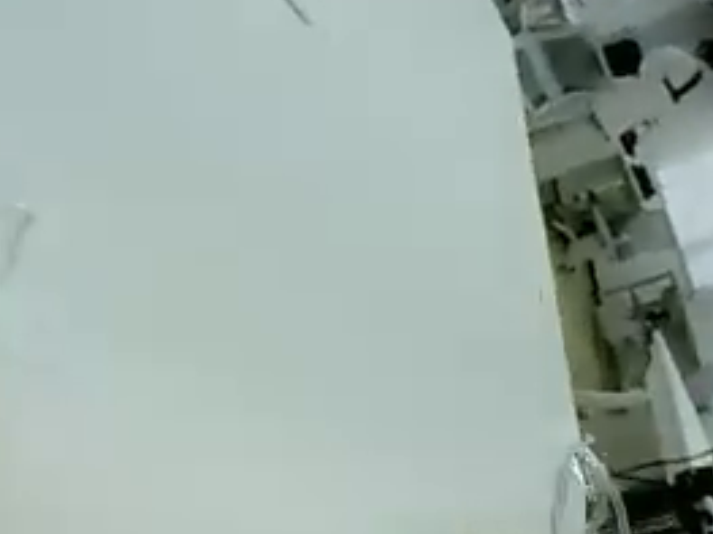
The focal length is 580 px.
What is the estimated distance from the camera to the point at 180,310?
0.196 metres

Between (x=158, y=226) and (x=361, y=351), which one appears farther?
(x=361, y=351)

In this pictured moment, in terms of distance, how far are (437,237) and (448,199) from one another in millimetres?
56

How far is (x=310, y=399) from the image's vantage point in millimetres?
237

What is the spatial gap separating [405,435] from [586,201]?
13.889ft

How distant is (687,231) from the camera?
433.2 cm

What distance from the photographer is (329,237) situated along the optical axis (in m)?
0.289

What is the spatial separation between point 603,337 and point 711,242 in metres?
1.290

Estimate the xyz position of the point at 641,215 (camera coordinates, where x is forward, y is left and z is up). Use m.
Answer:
(4.418, -2.385, 0.461)

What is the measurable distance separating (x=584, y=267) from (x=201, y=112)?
4785 mm

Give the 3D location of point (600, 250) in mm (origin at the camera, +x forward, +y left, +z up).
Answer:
(4060, -1835, 133)

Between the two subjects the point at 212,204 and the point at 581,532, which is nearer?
the point at 212,204

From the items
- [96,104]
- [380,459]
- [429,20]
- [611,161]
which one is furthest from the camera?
[611,161]

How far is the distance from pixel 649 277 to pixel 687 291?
0.341 meters

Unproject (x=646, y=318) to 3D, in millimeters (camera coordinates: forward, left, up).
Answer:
(4118, -2282, -410)

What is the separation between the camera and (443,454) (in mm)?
310

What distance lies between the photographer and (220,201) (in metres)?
0.230

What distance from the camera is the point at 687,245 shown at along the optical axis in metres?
4.281

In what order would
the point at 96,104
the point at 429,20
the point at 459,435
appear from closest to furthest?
the point at 96,104 → the point at 459,435 → the point at 429,20

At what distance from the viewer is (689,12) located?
5312 millimetres

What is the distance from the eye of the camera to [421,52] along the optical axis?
495mm

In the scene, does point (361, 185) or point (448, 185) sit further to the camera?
point (448, 185)
